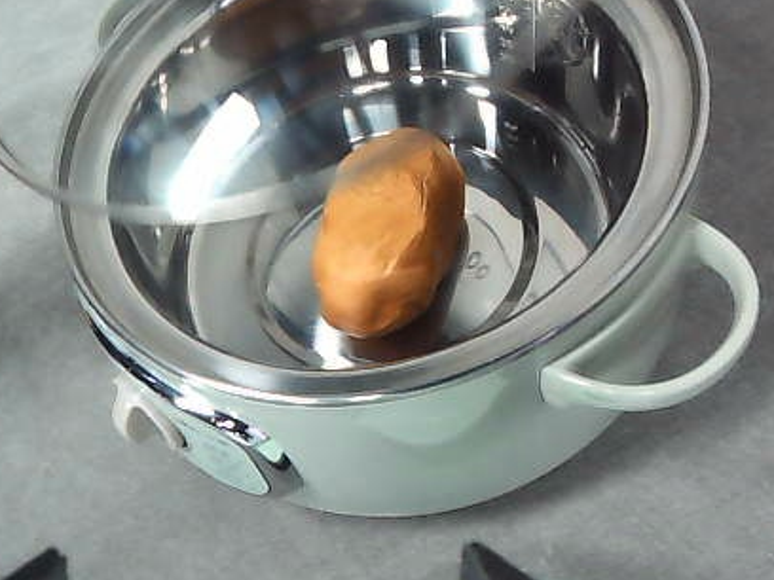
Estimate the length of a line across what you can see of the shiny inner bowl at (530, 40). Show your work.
Actual span ~ 23.5 cm
Edge pixels: (62, 159), (696, 151)
Span in pixels = sqrt((696 - 62)**2 + (159 - 151)**2) = 634 px
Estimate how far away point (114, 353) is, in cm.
32.3
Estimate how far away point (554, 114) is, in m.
0.370
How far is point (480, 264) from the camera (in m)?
0.391
